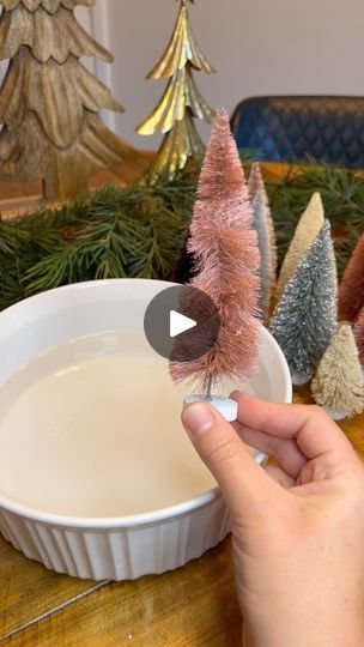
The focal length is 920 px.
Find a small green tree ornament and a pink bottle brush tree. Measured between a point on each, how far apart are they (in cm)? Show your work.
Small green tree ornament: pixel (308, 309), depth ≈ 68.2 cm
Pink bottle brush tree: pixel (225, 265), depth ≈ 50.2 cm
Offset in the image plane ≈ 7.3 cm
Depth offset = 68.2 − 50.2 = 18.0 cm
Distance = √(offset in the image plane² + depth offset²) = √(7.3² + 18.0²) = 19.4 cm
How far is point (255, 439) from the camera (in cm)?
58.9
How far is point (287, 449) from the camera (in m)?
0.584
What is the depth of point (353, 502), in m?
0.526
